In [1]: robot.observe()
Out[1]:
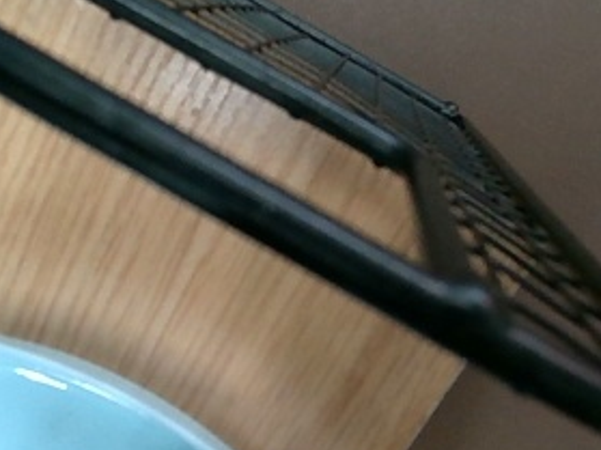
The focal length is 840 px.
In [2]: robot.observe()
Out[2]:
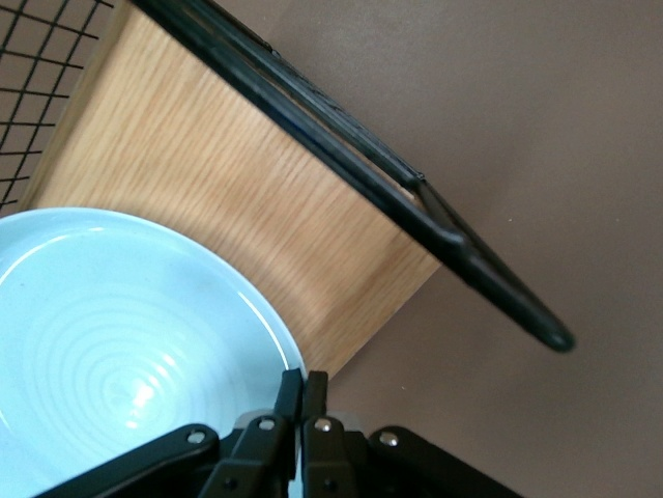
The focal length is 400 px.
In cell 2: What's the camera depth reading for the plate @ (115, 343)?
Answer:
Around 17.8cm.
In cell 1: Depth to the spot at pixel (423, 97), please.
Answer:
About 29.4cm from the camera.
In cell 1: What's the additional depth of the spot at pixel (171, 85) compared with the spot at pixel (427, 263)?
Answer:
It's 7.6cm farther away.
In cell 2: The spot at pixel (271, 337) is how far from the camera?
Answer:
16.5cm.
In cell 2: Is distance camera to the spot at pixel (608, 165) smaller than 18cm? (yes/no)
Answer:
No.
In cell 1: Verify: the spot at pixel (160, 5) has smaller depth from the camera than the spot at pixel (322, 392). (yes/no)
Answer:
Yes.
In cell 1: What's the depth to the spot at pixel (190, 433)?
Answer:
Depth: 14.1cm.
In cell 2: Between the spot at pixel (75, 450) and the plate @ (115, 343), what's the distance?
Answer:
The distance is about 6.7cm.
